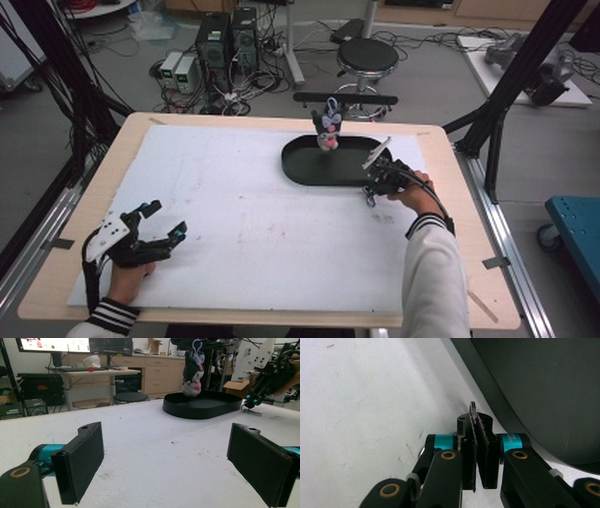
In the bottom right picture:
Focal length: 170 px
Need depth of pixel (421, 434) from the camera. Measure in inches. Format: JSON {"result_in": 4.7}
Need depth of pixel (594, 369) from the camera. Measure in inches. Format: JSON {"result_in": 5.3}
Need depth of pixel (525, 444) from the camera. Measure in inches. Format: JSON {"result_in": 3.1}
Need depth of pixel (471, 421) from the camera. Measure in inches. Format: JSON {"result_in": 3.6}
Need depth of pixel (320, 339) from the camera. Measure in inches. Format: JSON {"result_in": 4.6}
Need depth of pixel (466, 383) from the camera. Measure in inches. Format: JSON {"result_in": 4.9}
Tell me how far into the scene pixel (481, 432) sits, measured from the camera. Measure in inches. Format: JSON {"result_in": 3.3}
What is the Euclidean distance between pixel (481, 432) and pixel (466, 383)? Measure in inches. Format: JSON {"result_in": 2.1}
